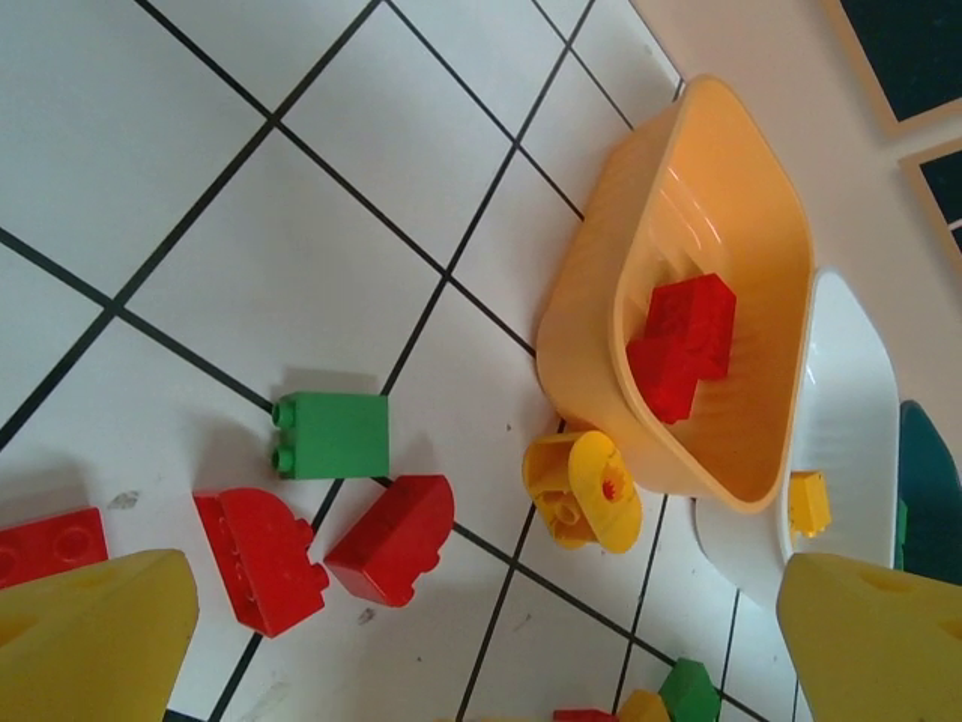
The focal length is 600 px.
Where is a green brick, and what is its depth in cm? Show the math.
Pixel: (332, 432)
Edge pixels: (280, 435), (388, 435)
Apparent size = 388 - 280 = 108 px
Real size ≈ 4.0 cm
Distance from the camera = focal length × real size / apparent size = 600 × 4.0 / 108 = 22.2 cm
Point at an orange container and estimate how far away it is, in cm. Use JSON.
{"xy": [693, 196], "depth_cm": 42.7}
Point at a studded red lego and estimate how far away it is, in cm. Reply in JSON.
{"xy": [54, 545], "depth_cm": 15.9}
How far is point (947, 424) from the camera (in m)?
0.68
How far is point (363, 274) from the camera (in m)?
0.26
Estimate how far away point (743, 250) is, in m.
0.44
